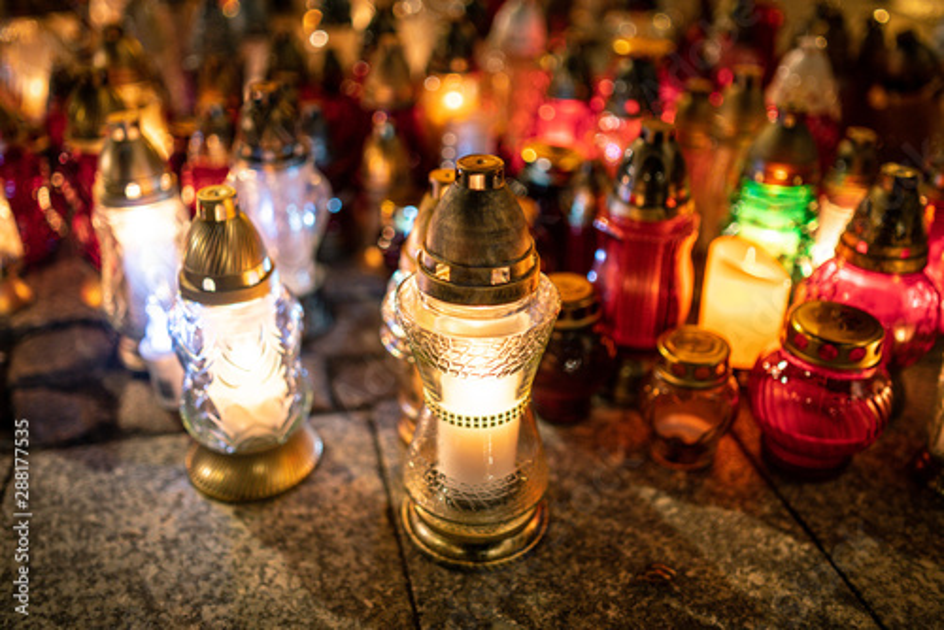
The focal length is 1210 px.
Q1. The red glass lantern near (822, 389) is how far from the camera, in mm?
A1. 887 mm from the camera.

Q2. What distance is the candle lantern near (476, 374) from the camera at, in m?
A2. Roughly 0.792 m from the viewpoint.

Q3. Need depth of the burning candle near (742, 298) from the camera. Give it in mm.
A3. The burning candle near (742, 298) sits about 998 mm away.

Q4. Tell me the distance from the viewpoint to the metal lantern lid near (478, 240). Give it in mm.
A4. Depth: 762 mm.

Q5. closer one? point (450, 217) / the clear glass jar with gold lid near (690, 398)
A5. Point (450, 217) is nearer the lens.

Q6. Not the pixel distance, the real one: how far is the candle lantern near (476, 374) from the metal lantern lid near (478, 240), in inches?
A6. Looks like 3.6 in.

